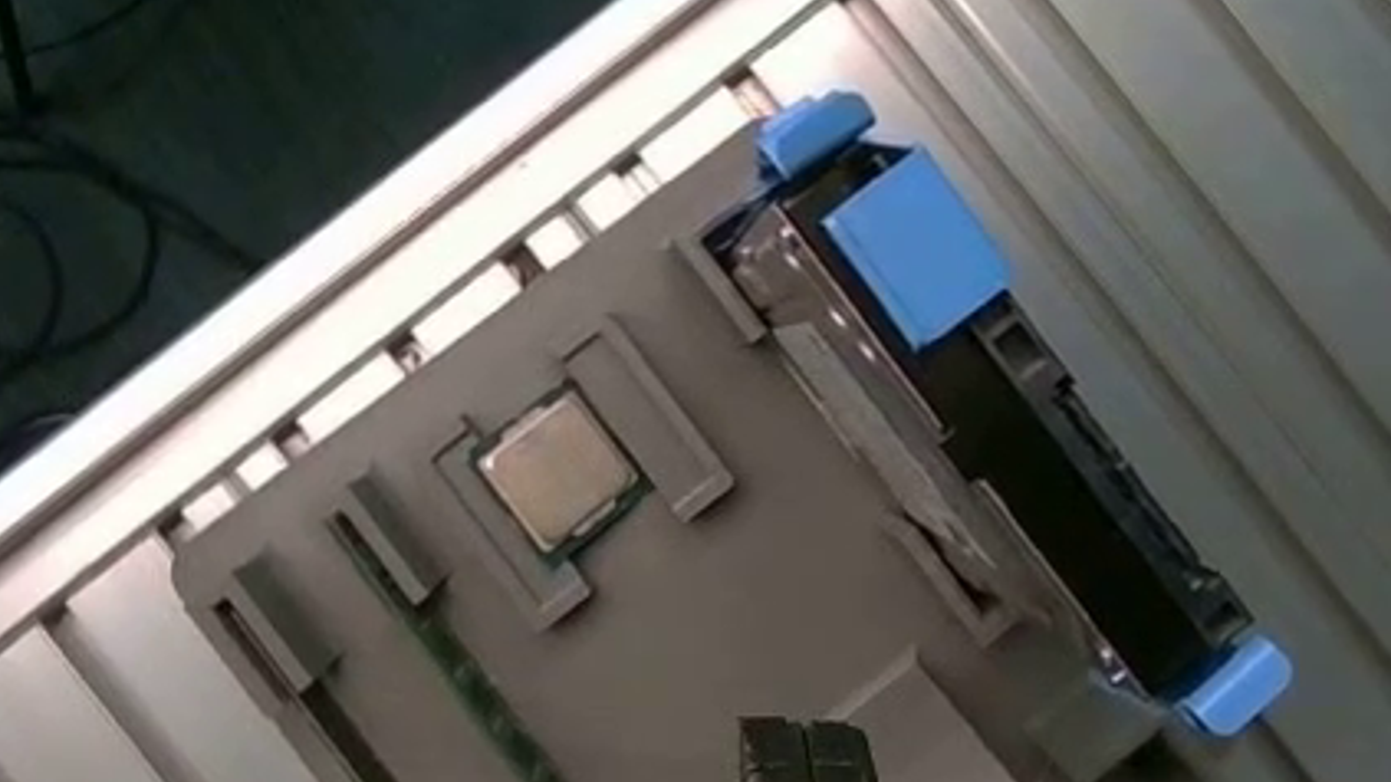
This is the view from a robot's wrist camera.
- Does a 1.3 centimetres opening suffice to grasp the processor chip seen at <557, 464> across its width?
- no
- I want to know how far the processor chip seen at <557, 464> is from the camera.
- 34.3 centimetres
